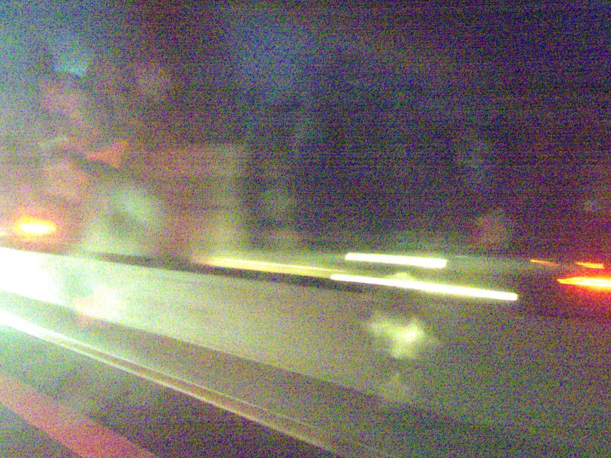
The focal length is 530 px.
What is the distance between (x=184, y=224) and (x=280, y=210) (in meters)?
11.7

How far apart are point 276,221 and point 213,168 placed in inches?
1690

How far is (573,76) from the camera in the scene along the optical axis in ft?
55.5

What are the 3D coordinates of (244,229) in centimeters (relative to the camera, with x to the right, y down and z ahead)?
(-554, 0, 4896)

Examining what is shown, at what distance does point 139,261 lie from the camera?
8.81 metres

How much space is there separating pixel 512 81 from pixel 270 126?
1468 inches

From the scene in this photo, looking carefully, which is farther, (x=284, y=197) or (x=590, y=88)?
(x=284, y=197)

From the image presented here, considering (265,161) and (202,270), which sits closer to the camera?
(202,270)

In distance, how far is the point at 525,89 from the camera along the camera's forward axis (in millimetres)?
14266

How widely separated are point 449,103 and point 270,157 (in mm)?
17617

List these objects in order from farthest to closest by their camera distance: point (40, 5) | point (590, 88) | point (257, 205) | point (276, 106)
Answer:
point (257, 205) → point (276, 106) → point (590, 88) → point (40, 5)

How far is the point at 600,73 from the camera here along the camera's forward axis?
1686 cm

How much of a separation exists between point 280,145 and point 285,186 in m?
4.99

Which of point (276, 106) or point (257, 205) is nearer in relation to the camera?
point (276, 106)

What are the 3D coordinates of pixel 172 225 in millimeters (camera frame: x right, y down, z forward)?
(-14356, -374, 57339)

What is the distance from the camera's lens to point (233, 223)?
2028 inches

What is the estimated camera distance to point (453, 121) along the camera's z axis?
42228 mm

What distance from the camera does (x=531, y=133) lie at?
3892cm

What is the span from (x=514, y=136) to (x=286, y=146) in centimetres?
2407

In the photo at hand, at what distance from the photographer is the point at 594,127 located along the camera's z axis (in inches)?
782

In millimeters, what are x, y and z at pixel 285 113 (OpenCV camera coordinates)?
(-1811, -10590, 49192)

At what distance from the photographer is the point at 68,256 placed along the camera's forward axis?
848 cm

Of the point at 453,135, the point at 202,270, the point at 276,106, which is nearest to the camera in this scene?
the point at 202,270
